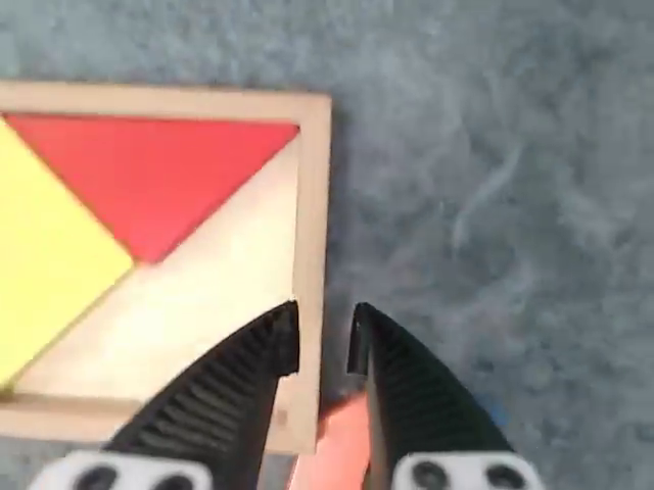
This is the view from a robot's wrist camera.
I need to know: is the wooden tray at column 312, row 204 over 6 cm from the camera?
Yes
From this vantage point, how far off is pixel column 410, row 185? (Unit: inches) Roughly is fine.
7 in
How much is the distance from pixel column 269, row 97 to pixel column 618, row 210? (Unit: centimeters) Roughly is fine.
13 cm
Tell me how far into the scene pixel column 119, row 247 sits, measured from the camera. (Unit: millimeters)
155 mm
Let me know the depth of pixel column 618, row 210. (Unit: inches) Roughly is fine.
7 in
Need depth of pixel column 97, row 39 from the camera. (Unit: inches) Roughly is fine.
6 in
